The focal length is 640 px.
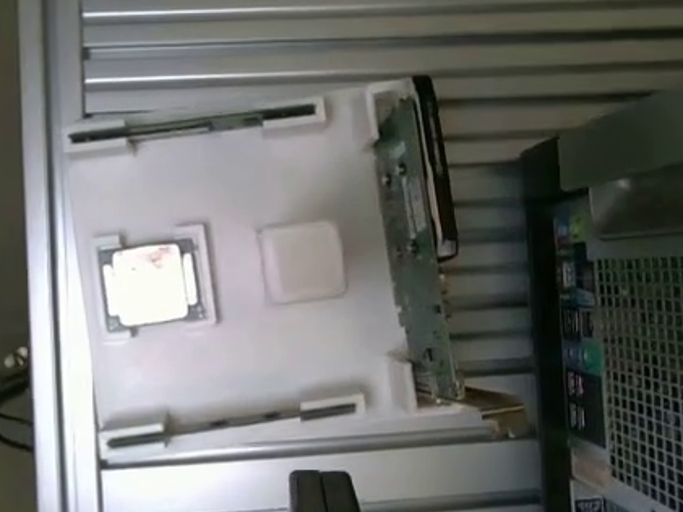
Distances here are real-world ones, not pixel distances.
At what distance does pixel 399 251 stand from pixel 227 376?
119 mm

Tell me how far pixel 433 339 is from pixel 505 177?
0.431 ft

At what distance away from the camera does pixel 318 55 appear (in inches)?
15.00

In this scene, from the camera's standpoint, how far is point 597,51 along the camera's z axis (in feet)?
1.33

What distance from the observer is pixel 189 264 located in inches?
13.56

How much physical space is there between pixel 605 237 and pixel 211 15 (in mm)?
250

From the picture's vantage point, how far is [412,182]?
0.31 m

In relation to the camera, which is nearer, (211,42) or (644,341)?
(644,341)

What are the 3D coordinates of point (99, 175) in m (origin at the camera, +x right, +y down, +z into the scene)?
(-0.137, -0.046, 0.350)

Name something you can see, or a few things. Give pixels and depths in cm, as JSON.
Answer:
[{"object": "silver processor", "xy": [148, 282], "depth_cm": 33.9}, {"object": "white holder", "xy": [244, 342], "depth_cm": 35.9}]

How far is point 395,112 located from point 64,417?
0.25 metres

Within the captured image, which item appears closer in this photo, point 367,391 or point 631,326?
point 631,326

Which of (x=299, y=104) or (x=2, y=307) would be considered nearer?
(x=299, y=104)

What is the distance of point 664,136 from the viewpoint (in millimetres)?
263

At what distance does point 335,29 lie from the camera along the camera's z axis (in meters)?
0.38

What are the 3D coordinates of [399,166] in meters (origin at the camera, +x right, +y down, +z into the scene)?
(0.029, -0.045, 0.324)

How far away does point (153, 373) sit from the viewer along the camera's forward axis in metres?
0.35

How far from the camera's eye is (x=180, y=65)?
36.8 centimetres
